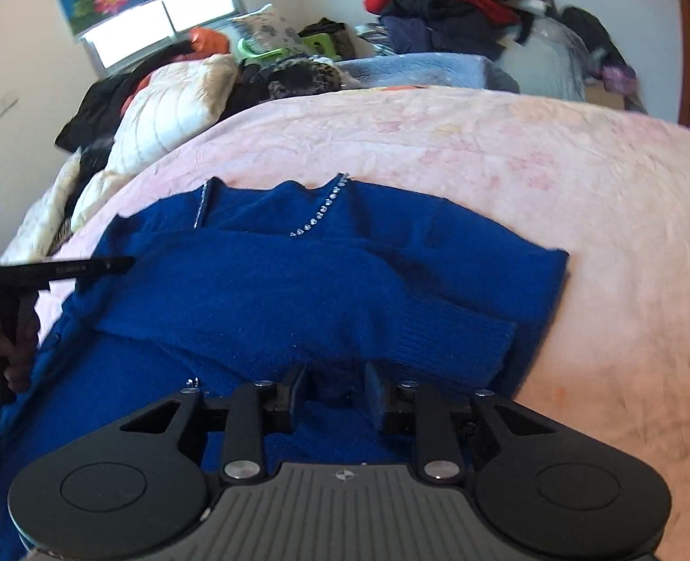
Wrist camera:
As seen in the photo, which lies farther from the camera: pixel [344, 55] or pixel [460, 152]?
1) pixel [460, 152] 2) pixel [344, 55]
2

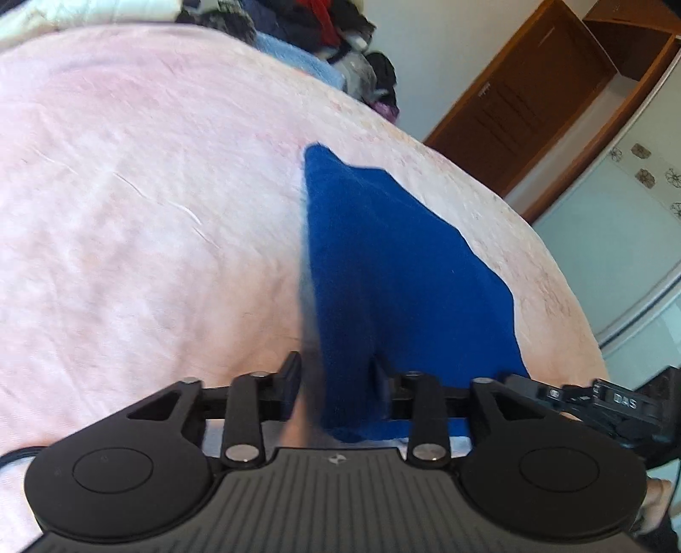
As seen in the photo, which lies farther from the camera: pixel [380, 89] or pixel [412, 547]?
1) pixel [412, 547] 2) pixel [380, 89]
2

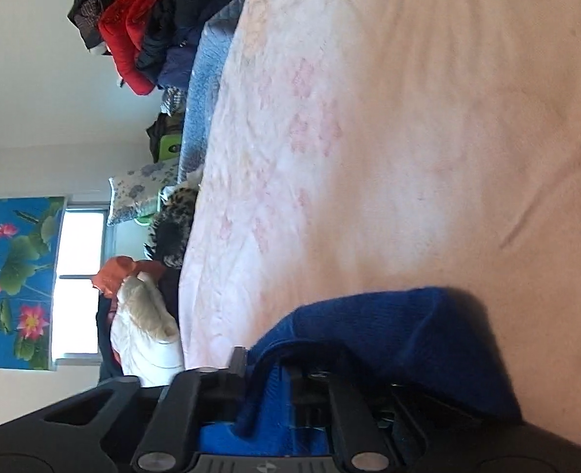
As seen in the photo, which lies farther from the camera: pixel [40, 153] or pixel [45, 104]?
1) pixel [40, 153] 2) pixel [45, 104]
1

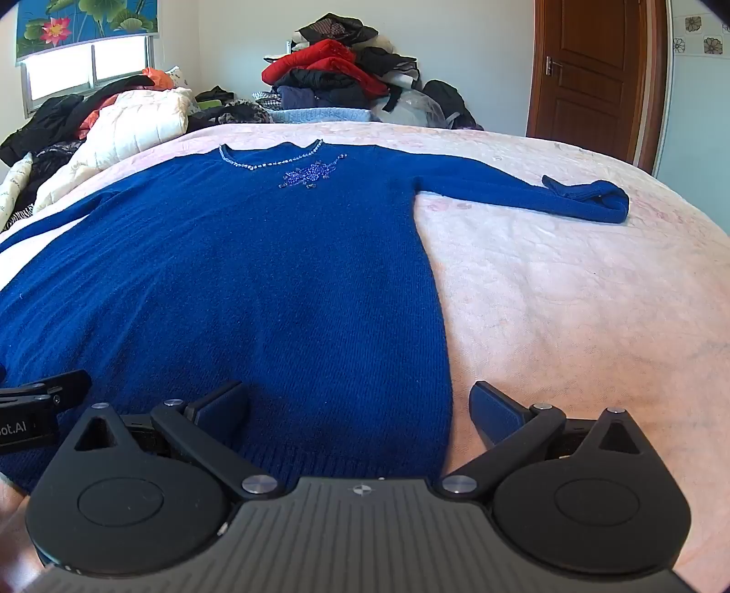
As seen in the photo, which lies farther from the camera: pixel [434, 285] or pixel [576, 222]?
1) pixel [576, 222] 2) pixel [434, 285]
1

